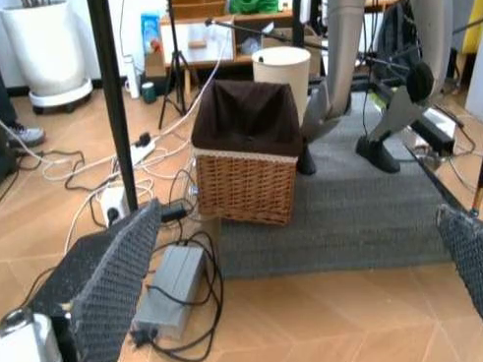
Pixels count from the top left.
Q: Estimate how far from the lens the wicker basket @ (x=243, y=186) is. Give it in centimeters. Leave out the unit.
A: 98.1
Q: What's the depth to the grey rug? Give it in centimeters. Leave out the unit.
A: 105.1
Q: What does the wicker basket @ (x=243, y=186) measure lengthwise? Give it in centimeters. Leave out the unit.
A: 29.3
